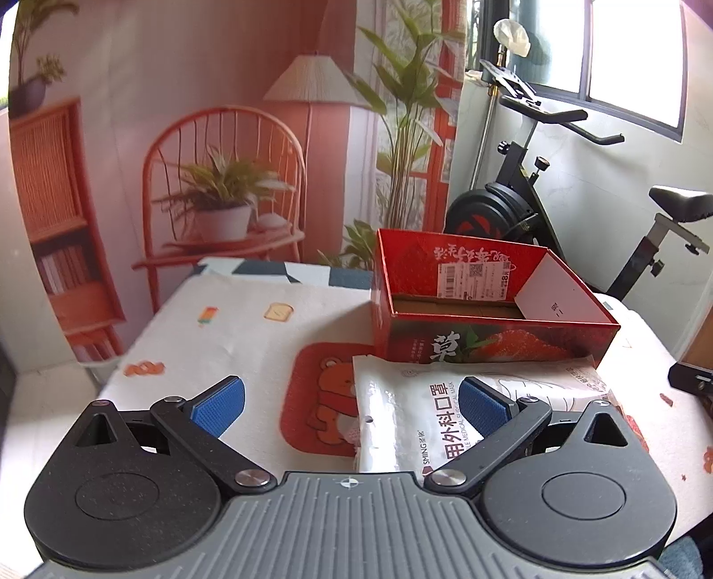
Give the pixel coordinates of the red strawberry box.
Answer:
[486, 311]

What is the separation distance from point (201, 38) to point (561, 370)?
0.88 meters

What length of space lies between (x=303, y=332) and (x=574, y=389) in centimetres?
37.2

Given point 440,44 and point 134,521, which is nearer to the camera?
point 134,521

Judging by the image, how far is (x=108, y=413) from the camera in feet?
0.24

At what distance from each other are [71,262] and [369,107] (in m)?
0.86

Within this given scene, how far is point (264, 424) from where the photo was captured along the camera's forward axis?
0.35 m

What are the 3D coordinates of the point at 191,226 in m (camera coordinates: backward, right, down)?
(-0.739, -0.390, -0.181)

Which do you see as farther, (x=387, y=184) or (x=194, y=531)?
(x=387, y=184)

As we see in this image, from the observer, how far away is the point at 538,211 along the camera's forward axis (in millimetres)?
1010

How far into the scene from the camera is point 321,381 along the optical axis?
41.2 cm

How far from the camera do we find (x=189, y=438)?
0.07m

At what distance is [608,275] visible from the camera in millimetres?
1009

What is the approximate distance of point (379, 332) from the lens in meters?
0.40

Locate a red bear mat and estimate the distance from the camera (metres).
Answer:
(321, 396), 0.392 metres

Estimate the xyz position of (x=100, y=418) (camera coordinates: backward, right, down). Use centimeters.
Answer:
(-7.4, -7.5, 3.5)

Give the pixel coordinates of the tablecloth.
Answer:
[214,339]

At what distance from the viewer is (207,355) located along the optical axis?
43.1cm

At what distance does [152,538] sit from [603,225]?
142.8cm

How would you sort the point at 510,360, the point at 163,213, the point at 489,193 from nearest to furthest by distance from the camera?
the point at 510,360 < the point at 163,213 < the point at 489,193
